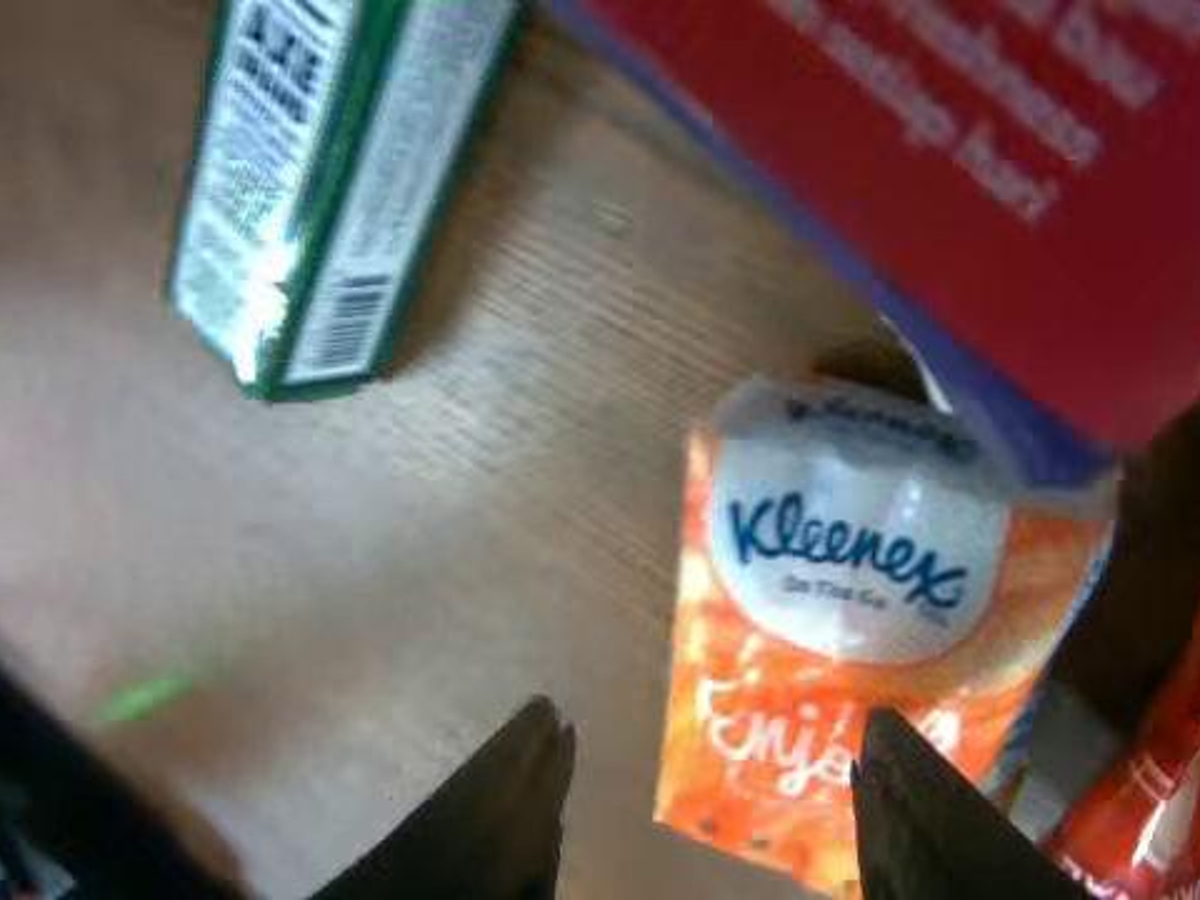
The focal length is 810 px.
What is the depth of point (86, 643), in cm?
30.7
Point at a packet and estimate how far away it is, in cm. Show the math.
Position in the image: (881, 576)
Opposite edges: (680, 568), (1021, 712)
Size in pixels = sqrt((1021 - 680)^2 + (712 - 568)^2) = 370 px
Actual size: about 4.8 cm
Distance = focal length * actual size / size in pixels = 810 * 4.8 / 370 = 10.5 cm
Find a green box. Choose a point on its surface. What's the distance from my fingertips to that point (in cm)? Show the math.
Where the fingertips would meet: pixel (703, 745), depth: about 9.5 cm
Green box: pixel (348, 78), depth: about 12.3 cm
Forward = object depth - fingertip depth = 12.3 - 9.5 = 2.8 cm
Right of the fingertips: about -5.4 cm
Down from the fingertips: about -9.1 cm
Straight-line distance = sqrt(forward^2 + right^2 + down^2) = sqrt(2.8^2 + (-5.4)^2 + (-9.1)^2) = 10.9 cm
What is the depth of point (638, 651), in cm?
16.8
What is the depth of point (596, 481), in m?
0.16
